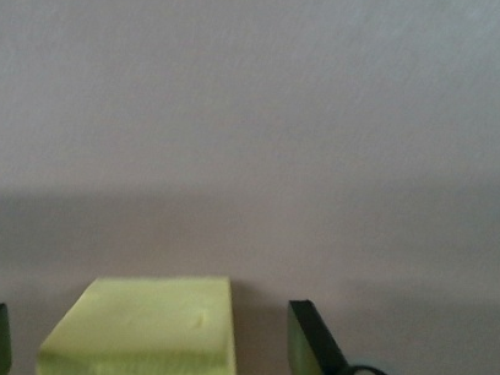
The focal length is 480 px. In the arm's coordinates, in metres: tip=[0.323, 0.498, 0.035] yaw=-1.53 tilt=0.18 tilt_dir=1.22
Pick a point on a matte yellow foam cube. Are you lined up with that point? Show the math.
Matte yellow foam cube: pixel (140, 356)
Going straight down, the gripper lands at: (150, 308)
Gap right in the image: about 0.003 m
Gap up in the image: about -0.001 m
Image right, in the arm's axes = (cos(yaw), sin(yaw)) = (cos(-1.53), sin(-1.53)) = (0.041, -0.999)
Image up, in the arm's axes = (-sin(yaw), cos(yaw)) = (0.999, 0.041)
Move = gap right * image right + gap up * image up = 0.003 * (0.041, -0.999) + (-0.001) * (0.999, 0.041) = (-0.001, -0.003) m
Target = tip + move = (0.323, 0.498) + (-0.001, -0.003) = (0.322, 0.495) m
Length of the move = sqrt((-0.001)^2 + (-0.003)^2) = 0.003 m
Lined up (within 0.02 m)? 0.003 < 0.02, so yes
